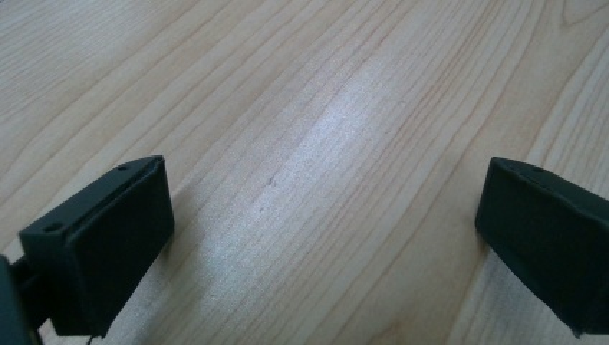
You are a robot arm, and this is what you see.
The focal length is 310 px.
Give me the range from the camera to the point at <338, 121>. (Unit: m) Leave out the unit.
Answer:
0.111
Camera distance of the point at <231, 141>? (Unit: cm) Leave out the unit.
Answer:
10.8
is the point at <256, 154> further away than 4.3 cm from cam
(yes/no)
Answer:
Yes
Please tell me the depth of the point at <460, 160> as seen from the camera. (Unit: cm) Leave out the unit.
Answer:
10.6
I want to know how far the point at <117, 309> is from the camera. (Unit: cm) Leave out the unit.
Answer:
6.5
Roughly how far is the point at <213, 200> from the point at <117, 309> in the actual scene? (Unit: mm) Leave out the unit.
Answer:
41
